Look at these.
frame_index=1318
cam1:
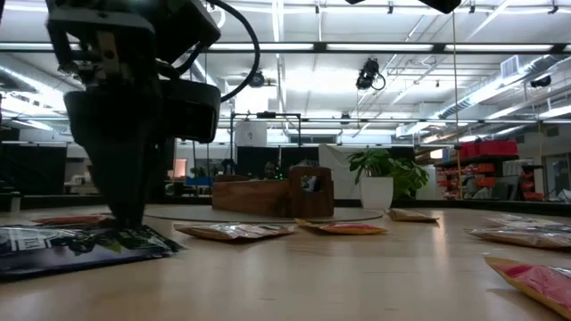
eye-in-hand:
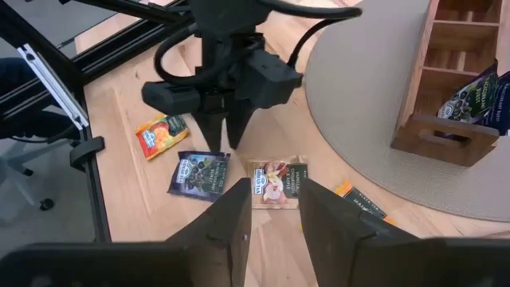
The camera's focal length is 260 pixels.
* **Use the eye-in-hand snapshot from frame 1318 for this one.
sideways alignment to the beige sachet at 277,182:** 20 millimetres right
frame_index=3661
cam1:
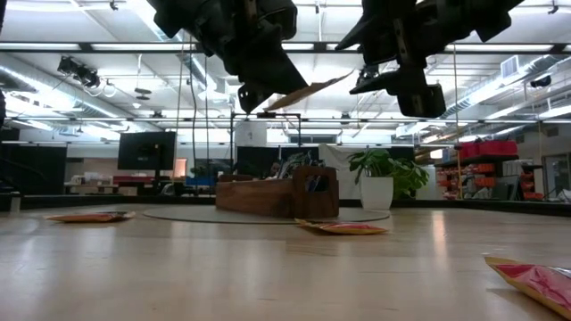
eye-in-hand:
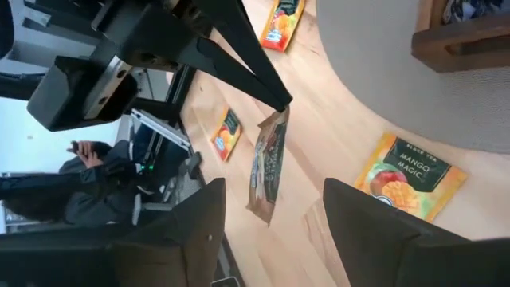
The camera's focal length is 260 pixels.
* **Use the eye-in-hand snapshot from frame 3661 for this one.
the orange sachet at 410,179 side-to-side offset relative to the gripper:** 115 millimetres right
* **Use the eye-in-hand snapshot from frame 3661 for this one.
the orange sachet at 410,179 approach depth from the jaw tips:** 86 millimetres
